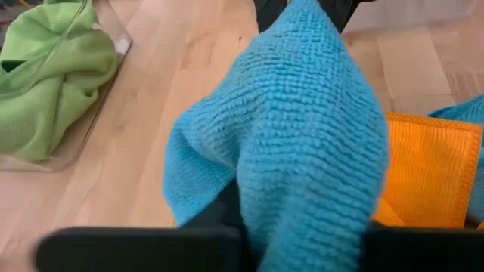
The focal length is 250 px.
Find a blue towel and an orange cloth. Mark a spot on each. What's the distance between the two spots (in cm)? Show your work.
Blue towel: at (284, 131), depth ~ 6.5 cm
Orange cloth: at (434, 143), depth ~ 15.0 cm
Offset across the image ~ 10.7 cm
Depth offset = 15.0 - 6.5 = 8.5 cm
Distance = sqrt(offset across the image**2 + depth offset**2) = sqrt(10.7**2 + 8.5**2) = 13.7 cm
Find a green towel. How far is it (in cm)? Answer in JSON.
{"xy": [48, 91], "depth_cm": 27.9}
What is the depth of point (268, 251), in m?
0.062
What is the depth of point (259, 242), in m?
0.065
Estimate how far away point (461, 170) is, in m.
0.144
